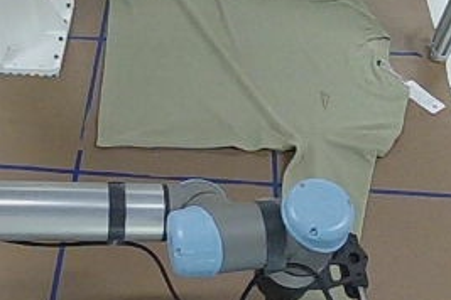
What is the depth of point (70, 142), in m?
1.298
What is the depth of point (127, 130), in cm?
131.0
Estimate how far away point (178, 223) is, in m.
0.656
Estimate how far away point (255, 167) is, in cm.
126.3
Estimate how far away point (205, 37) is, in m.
1.471
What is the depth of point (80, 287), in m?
1.109
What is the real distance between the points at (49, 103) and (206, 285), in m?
0.543
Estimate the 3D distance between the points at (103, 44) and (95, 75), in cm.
9.7
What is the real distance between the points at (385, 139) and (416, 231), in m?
0.219
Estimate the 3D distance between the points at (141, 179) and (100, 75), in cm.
30.7
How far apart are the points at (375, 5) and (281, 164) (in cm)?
58.3
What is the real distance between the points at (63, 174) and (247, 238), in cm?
67.1
